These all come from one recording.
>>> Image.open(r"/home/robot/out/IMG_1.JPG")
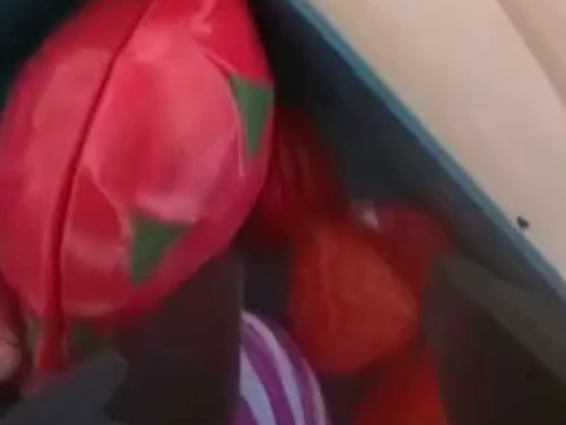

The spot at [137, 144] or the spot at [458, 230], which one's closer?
The spot at [137, 144].
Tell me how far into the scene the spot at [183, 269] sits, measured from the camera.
11.8 cm.
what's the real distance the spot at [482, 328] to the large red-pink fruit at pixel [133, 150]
5.8 cm.
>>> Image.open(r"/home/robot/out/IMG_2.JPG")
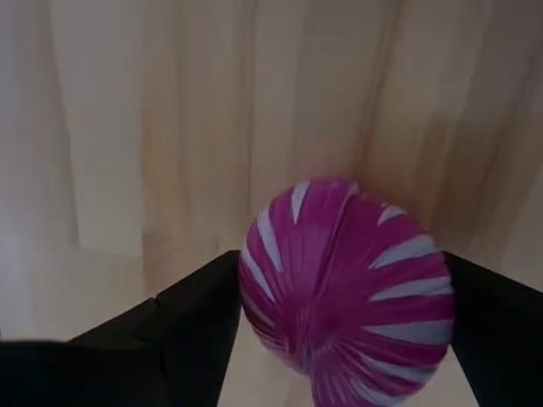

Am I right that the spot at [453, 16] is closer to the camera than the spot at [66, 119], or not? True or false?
True.
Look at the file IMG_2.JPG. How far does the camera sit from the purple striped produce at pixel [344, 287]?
8.2 cm.
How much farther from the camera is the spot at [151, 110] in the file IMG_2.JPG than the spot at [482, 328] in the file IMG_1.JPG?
2.6 cm.
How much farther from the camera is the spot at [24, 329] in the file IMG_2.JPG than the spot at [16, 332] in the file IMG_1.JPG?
2.9 cm.
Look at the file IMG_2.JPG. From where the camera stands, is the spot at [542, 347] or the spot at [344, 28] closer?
The spot at [542, 347].
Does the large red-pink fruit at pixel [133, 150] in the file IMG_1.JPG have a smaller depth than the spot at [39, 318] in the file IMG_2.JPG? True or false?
True.
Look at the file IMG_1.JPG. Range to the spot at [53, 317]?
11.8 cm.
